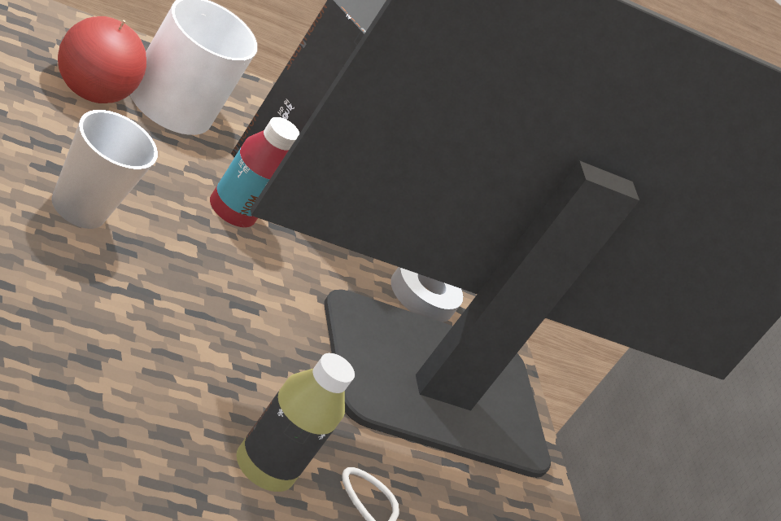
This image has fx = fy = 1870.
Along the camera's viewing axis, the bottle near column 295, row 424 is 1.45 metres out.
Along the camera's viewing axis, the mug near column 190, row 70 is 1.75 metres out.
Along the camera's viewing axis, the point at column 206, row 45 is 1.84 metres out.
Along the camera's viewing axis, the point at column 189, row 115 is 1.79 metres out.
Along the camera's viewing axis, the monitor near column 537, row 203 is 1.58 metres out.
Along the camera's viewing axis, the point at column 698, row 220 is 1.62 metres out.
